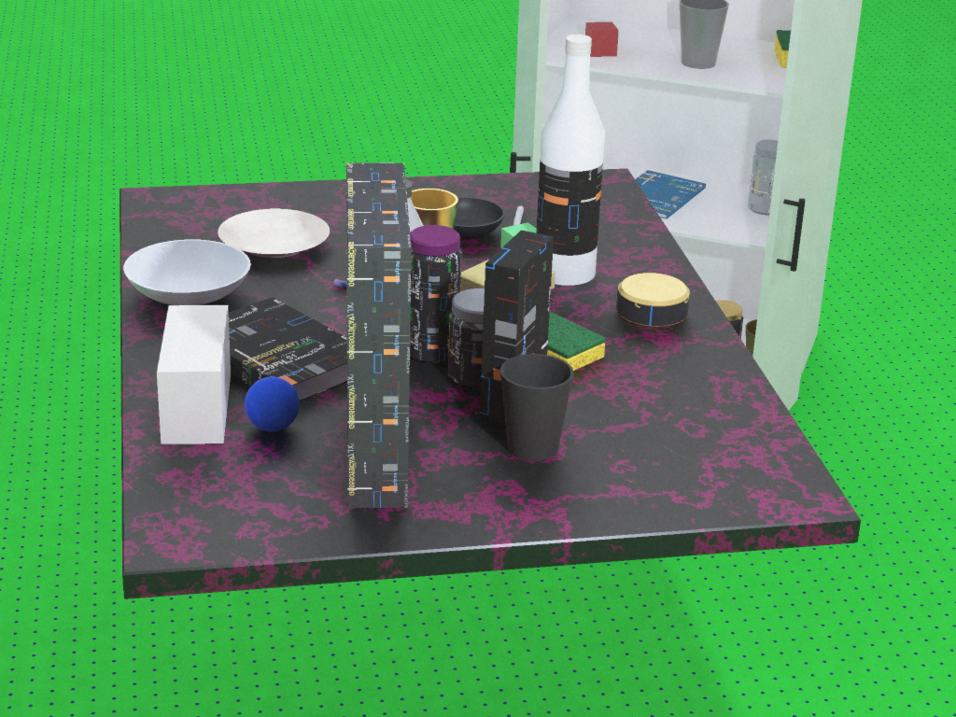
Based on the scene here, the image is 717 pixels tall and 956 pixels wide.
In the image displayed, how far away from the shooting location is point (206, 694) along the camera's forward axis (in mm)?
2598

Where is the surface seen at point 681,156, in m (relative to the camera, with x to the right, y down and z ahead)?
(0.409, -0.407, 3.606)

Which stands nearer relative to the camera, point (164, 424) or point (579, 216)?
point (164, 424)

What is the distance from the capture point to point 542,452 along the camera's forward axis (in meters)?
1.824

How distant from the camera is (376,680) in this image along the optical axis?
263.9cm

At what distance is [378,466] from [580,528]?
20.3 cm

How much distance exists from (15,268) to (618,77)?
1349 mm

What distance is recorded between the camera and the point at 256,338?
199.5 cm

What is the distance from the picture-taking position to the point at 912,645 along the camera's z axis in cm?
275.4

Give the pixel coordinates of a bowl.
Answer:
(187,271)

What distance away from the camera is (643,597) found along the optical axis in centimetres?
284.5

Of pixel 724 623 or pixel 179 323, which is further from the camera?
pixel 724 623

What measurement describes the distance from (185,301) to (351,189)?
1.392ft

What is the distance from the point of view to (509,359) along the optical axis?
1.828 m

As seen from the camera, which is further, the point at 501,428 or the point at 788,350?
the point at 788,350

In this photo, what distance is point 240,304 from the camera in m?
2.122

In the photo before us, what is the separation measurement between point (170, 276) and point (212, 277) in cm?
5.1

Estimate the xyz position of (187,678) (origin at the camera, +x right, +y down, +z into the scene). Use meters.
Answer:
(-0.427, 0.469, 2.629)
